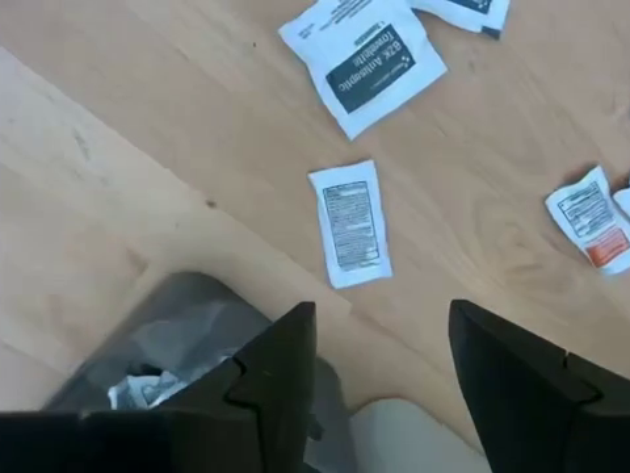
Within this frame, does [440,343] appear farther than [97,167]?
Yes

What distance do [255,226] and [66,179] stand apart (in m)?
0.09

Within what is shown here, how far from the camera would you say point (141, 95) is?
18.8cm

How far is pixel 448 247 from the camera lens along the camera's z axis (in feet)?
0.71

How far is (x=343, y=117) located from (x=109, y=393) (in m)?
0.18

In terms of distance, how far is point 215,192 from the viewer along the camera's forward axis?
20.5 centimetres

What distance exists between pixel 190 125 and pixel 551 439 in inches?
7.03

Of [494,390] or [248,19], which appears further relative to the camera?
[248,19]

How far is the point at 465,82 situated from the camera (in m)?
0.18

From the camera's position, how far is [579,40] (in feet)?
0.58

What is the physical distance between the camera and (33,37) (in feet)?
0.59

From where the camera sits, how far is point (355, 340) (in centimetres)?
23.8

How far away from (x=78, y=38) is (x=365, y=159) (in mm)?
130

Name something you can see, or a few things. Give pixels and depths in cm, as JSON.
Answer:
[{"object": "lone small packet", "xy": [349, 224], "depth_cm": 21.0}]

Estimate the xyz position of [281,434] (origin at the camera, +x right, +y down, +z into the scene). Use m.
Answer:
(-0.005, 0.033, 0.070)

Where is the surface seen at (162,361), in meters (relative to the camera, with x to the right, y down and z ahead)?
(-0.078, 0.064, 0.221)

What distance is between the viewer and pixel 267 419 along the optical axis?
6.3 centimetres

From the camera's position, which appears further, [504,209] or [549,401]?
[504,209]
